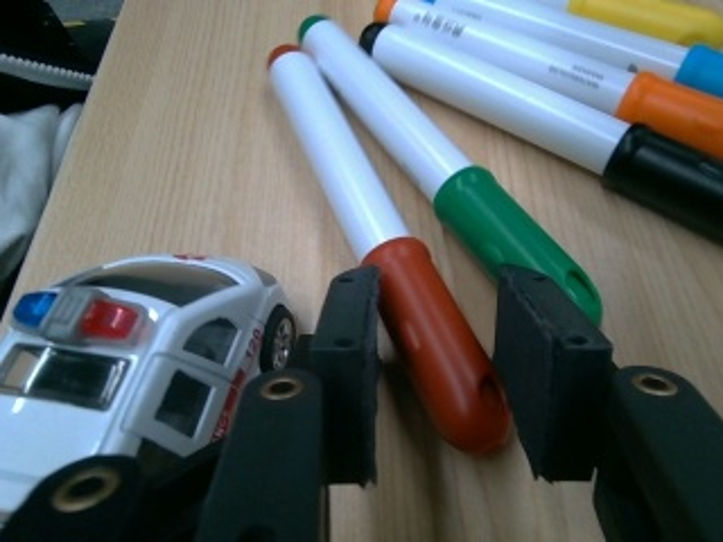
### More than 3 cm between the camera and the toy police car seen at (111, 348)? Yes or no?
yes

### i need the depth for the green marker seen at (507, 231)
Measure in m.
0.094 m

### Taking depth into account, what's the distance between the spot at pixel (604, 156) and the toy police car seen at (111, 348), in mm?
114 mm

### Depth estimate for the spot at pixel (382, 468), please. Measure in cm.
10.0 cm

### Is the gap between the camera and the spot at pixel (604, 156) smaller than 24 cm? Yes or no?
yes

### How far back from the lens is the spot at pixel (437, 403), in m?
0.083 m

